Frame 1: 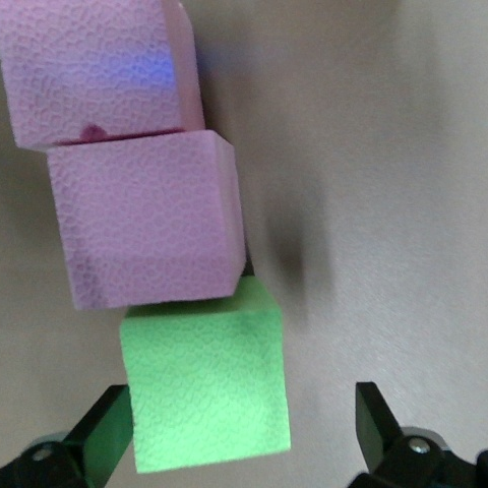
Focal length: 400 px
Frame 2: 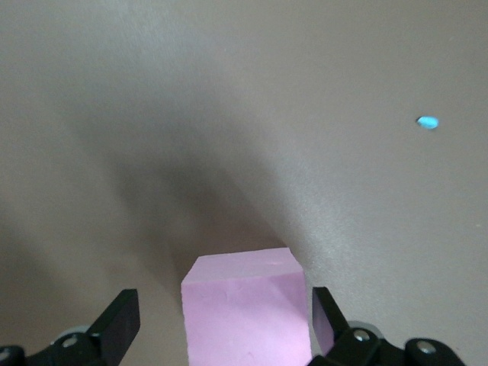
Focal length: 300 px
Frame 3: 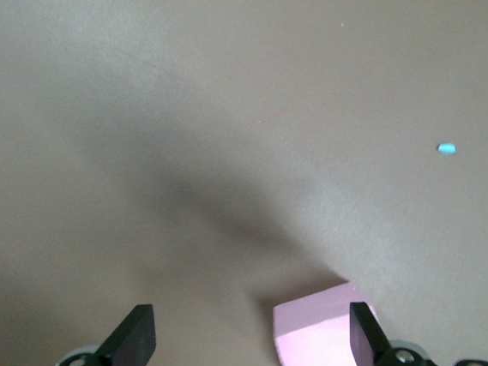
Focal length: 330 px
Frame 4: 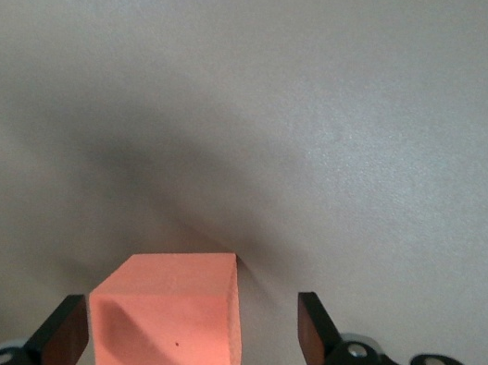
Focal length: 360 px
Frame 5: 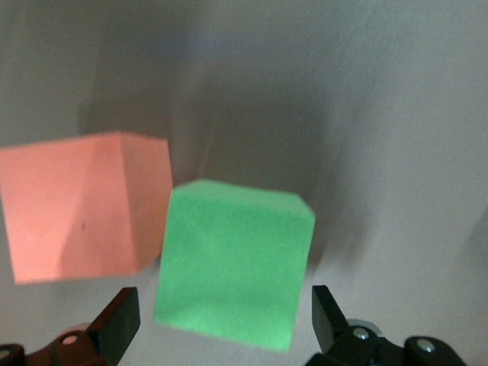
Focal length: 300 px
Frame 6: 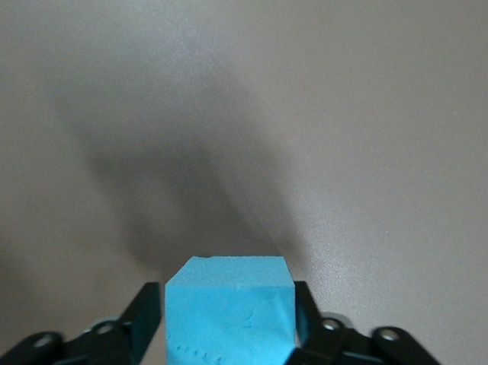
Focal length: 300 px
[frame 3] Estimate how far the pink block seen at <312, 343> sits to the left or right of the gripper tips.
Around 3.3 centimetres to the right.
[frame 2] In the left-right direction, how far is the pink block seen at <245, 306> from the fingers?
Looks like 1.1 centimetres to the right.
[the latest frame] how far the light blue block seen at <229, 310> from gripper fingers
The light blue block seen at <229, 310> is 3.9 centimetres away.
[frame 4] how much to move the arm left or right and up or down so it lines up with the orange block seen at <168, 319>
The offset is 0.9 centimetres to the left and 0.0 centimetres down.
